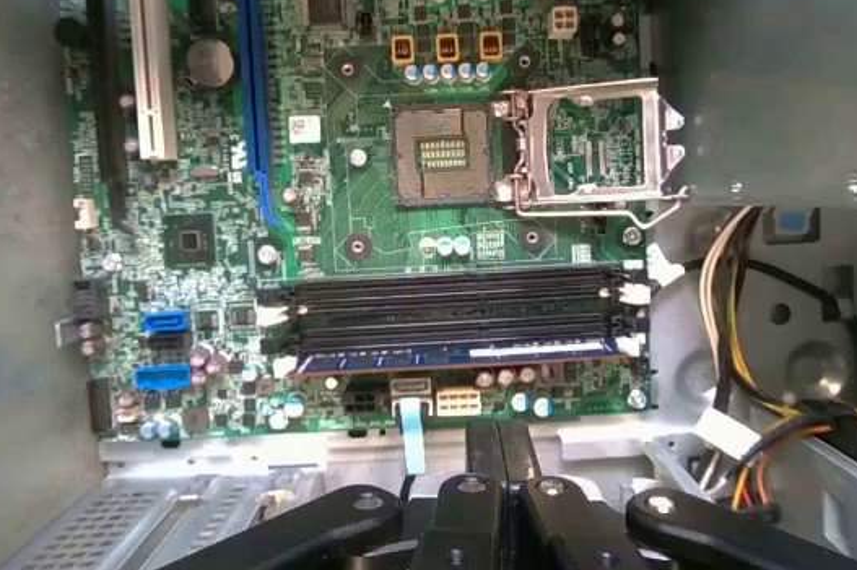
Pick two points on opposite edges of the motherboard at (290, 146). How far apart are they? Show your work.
Physical span ~ 24.3 cm
Edges: (73, 153), (660, 136)
Apparent span = sqrt((660 - 73)**2 + (153 - 136)**2) = 587 px
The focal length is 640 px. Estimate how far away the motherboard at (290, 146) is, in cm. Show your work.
Distance from the camera = focal length * physical span / apparent span = 640 * 24.3 / 587 = 26.5 cm
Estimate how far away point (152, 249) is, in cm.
27.3
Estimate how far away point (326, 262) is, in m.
0.276
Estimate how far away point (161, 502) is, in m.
0.260
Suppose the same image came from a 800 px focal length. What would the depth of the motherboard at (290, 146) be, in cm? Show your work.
Distance from the camera = focal length * physical span / apparent span = 800 * 24.3 / 587 = 33.1 cm
